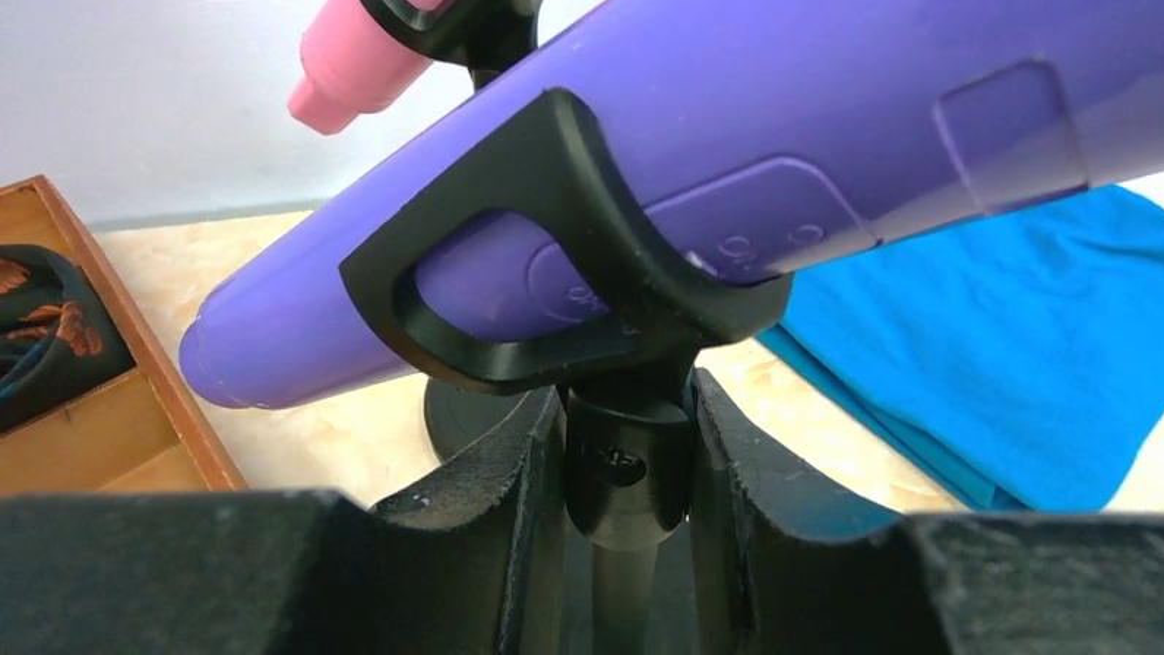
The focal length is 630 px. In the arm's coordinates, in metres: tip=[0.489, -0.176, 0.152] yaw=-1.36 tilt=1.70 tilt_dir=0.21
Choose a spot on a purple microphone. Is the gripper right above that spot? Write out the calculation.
Purple microphone: at (841, 100)
Where the gripper would land: (620, 590)
Offset right in the image ≈ 0.016 m
Offset up in the image ≈ -0.046 m (as if seen from straight overhead; perspective puts the point's pixel above the landing spot)
Image right, in the arm's axes = (cos(yaw), sin(yaw)) = (cos(-1.36), sin(-1.36)) = (0.209, -0.978)
Image up, in the arm's axes = (-sin(yaw), cos(yaw)) = (0.978, 0.209)
Move = offset right · image right + offset up · image up = 0.016 · (0.209, -0.978) + (-0.046) · (0.978, 0.209) = (-0.042, -0.025) m
New position = tip + move = (0.489, -0.176) + (-0.042, -0.025) = (0.447, -0.201) m
Distance to move = √((-0.042)² + (-0.025)²) = 0.049 m
Lined up (within 0.02 m)? 0.049 ≥ 0.02, so no
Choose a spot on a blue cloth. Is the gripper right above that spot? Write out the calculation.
Blue cloth: at (1000, 337)
Where the gripper would land: (620, 590)
Offset right in the image ≈ 0.185 m
Offset up in the image ≈ 0.120 m
Image right, in the arm's axes = (cos(yaw), sin(yaw)) = (cos(-1.36), sin(-1.36)) = (0.209, -0.978)
Image up, in the arm's axes = (-sin(yaw), cos(yaw)) = (0.978, 0.209)
Move = offset right · image right + offset up · image up = 0.185 · (0.209, -0.978) + 0.120 · (0.978, 0.209) = (0.156, -0.156) m
New position = tip + move = (0.489, -0.176) + (0.156, -0.156) = (0.645, -0.332) m
Distance to move = √(0.156² + (-0.156)²) = 0.221 m
Lined up (within 0.02 m)? 0.221 ≥ 0.02, so no
